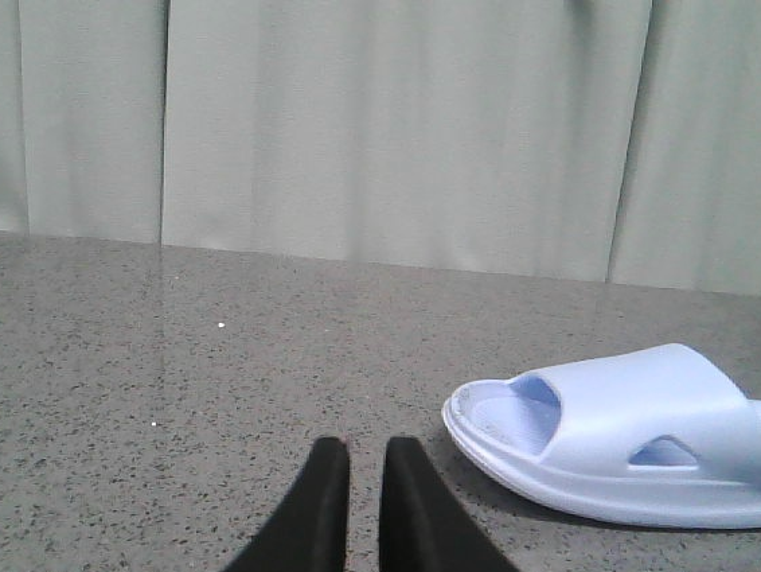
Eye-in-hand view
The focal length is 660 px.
1. Distance between end-effector fingertips and the slipper near [639, 438]?
Distance is 201 mm.
